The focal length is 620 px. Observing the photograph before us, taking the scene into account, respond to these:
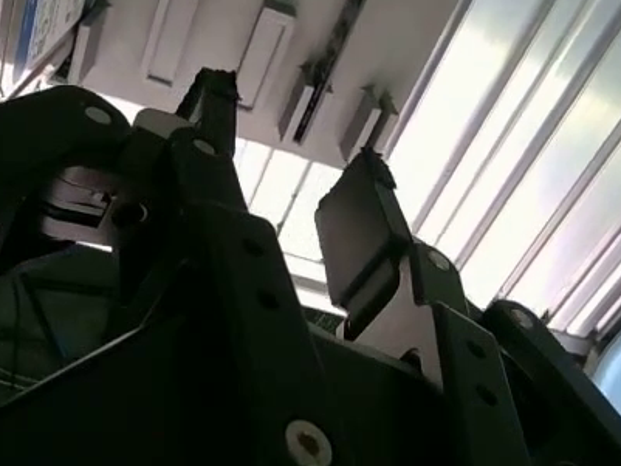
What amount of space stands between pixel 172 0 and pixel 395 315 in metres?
0.218

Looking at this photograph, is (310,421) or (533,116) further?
(533,116)

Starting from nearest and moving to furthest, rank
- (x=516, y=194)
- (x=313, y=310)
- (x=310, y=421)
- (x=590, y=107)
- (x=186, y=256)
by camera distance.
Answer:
(x=310, y=421)
(x=186, y=256)
(x=590, y=107)
(x=516, y=194)
(x=313, y=310)

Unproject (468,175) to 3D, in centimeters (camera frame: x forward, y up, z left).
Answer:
(36.5, 3.4, -9.1)

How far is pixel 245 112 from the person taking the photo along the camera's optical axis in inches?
12.25

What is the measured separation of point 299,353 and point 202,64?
25.3 cm

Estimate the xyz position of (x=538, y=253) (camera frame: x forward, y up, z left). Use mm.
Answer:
(402, -12, -141)

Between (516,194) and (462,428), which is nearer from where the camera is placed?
(462,428)

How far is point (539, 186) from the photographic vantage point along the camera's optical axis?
37.3 centimetres

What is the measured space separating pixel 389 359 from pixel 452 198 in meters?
0.290

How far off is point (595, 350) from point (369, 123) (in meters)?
0.246

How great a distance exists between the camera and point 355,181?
148mm

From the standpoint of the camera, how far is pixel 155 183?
103 mm

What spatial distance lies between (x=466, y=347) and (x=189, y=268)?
0.143 ft

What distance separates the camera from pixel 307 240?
38.4cm

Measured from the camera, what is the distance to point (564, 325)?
43.8 centimetres

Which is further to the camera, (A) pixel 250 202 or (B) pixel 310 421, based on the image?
(A) pixel 250 202

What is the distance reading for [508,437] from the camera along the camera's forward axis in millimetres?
83

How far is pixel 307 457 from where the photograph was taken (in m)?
0.064

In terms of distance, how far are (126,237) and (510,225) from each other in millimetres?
322

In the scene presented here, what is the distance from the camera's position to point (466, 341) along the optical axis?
9.9cm

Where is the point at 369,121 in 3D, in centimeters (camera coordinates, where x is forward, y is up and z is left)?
(30.6, 5.5, -2.9)

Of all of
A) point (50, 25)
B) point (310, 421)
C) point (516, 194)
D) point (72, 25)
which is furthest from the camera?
point (516, 194)
